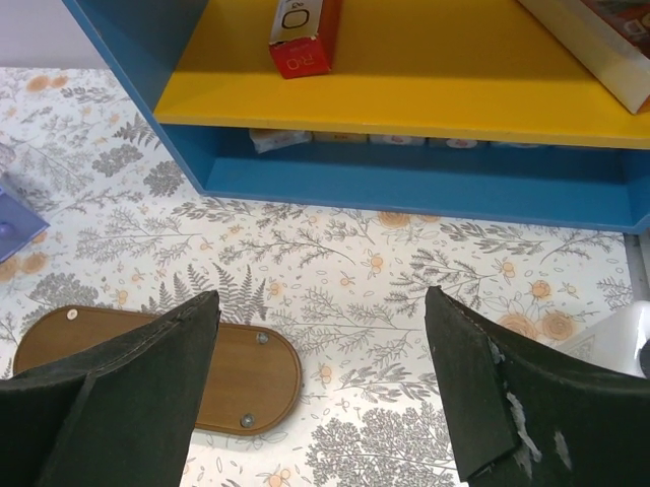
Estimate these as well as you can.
Give an estimate of the distance between the spot at [112, 363] and the spot at [396, 57].
A. 29.7 inches
B. 21.2 inches
C. 15.1 inches
Answer: C
Give an estimate of the distance between the spot at [602, 192] and the spot at [443, 377].
A. 10.5 inches
B. 16.6 inches
Answer: B
Give an estimate of the distance between the spot at [191, 82] and the spot at [408, 348].
A. 19.7 inches
B. 13.6 inches
C. 28.3 inches
Answer: B
how far away is the spot at [396, 57] from the camera in this shot
A. 27.0 inches
B. 15.1 inches
Answer: B
what depth is the spot at [602, 192] at
A. 31.1 inches
B. 17.2 inches
Answer: B
Does the camera see the spot at [408, 348] at a greater distance than the spot at [110, 181]?
A. No
B. Yes
Answer: A
